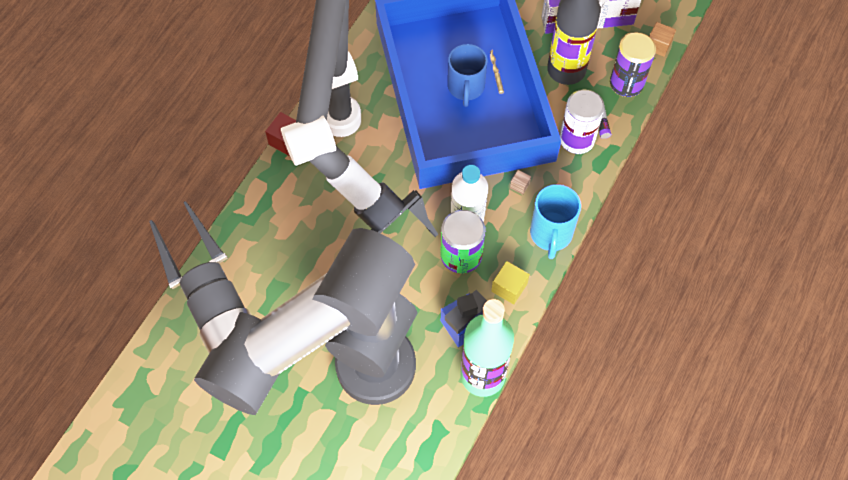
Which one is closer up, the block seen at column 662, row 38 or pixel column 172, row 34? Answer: The block seen at column 662, row 38.
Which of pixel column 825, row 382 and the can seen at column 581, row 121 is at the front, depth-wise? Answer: The can seen at column 581, row 121.
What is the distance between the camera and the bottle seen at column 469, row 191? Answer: 181 cm.
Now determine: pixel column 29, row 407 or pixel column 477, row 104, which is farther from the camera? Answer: Pixel column 29, row 407.
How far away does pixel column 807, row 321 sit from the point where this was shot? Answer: 276 cm.
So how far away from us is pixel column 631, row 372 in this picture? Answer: 270 cm.
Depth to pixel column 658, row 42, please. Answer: 205 cm.
